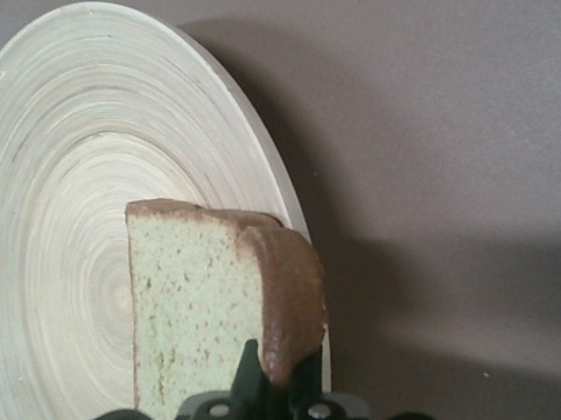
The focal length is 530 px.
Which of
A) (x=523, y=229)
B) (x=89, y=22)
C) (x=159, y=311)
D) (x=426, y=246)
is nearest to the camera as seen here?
(x=523, y=229)

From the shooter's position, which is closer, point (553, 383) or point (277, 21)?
point (553, 383)

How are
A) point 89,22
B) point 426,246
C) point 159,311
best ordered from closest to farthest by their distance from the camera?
point 426,246 → point 159,311 → point 89,22

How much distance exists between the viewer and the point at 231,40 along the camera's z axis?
0.819 ft

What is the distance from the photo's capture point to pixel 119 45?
9.69 inches

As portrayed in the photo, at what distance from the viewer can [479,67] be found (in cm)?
17.8

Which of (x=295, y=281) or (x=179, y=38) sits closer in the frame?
(x=295, y=281)

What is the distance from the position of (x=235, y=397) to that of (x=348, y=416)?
28mm

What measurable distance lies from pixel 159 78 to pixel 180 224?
0.232 feet

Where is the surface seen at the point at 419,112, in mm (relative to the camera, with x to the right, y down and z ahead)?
(52, -36, 193)

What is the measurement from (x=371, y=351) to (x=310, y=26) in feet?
0.449

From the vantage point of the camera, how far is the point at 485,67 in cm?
17.6

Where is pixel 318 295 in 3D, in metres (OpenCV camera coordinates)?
(0.011, 0.025, 0.154)

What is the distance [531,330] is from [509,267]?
0.071 feet

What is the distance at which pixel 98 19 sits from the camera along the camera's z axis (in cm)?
24.6

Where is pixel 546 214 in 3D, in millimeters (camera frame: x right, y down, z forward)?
(87, 2, 167)

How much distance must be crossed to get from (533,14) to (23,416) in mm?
353

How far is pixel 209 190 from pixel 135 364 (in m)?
0.087

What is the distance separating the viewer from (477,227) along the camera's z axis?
182 millimetres

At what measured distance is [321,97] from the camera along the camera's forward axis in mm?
220

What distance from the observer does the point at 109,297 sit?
30.3 centimetres

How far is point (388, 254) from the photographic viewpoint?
0.672ft

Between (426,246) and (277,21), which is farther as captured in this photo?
(277,21)
